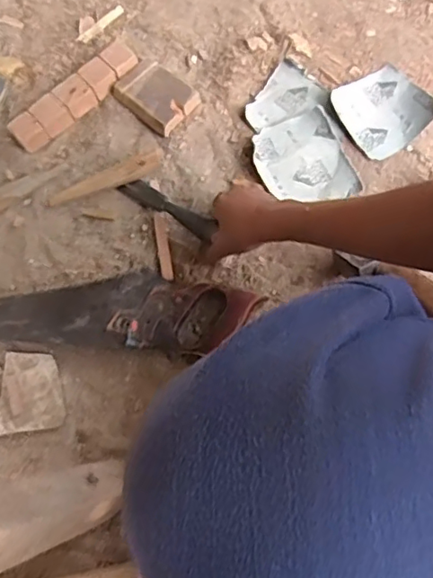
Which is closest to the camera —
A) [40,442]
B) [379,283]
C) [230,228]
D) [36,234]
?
[379,283]

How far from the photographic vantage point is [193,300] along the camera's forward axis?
659 mm

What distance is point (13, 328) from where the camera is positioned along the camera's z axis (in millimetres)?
643

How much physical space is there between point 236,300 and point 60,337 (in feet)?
0.65

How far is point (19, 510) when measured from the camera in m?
0.35

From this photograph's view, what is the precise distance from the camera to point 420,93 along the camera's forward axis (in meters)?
0.73

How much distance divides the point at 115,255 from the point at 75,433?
21.0cm

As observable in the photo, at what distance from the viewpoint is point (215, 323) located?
66.2cm

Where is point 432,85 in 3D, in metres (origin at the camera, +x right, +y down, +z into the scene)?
(0.281, -0.264, 0.745)

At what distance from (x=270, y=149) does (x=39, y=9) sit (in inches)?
15.33

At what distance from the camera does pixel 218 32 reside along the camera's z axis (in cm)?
79.9

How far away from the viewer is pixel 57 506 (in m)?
0.40

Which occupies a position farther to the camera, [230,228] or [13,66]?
[13,66]

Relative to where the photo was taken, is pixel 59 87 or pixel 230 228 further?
pixel 59 87

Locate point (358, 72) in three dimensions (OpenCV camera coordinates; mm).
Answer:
(192, -291, 771)

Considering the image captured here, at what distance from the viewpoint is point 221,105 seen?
76.3cm

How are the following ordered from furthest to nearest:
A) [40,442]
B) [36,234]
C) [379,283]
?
[36,234], [40,442], [379,283]

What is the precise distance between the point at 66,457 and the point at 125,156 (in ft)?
1.20

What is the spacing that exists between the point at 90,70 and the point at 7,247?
248 millimetres

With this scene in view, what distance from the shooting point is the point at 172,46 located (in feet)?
2.59

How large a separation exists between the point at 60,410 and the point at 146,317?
14.0cm

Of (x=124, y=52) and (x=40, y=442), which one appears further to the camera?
(x=124, y=52)

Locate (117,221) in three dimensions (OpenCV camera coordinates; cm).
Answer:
(-12.3, -8.4, 72.2)
